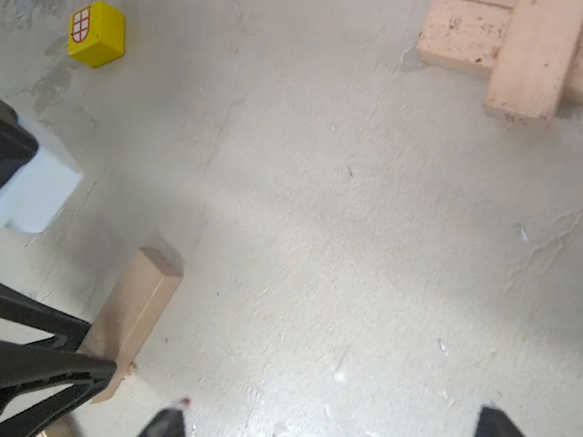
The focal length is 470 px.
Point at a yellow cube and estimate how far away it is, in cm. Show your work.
Position in the image: (98, 34)
Opposite edges: (68, 34), (124, 34)
Apparent size = 124 − 68 = 56 px
Real size ≈ 3.3 cm
Depth = focal length × real size ÷ apparent size = 470 × 3.3 ÷ 56 = 27.7 cm
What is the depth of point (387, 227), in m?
0.211
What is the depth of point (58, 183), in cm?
16.9
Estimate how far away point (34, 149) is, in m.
0.158
